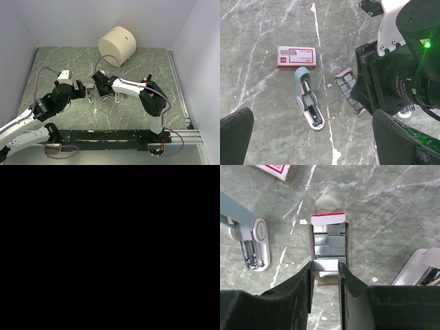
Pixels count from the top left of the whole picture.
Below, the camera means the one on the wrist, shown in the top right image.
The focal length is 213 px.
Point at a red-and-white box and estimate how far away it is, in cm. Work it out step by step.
Location: (296, 57)
Endpoints: (277, 56), (316, 57)
Apparent span = sqrt((316 - 277)^2 + (57 - 56)^2) = 39 px
Physical span ≈ 6.9 cm
Depth = focal length * physical span / apparent span = 213 * 6.9 / 39 = 37.7 cm
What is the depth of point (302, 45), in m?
0.404
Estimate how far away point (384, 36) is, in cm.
25.0
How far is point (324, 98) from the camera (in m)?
0.388
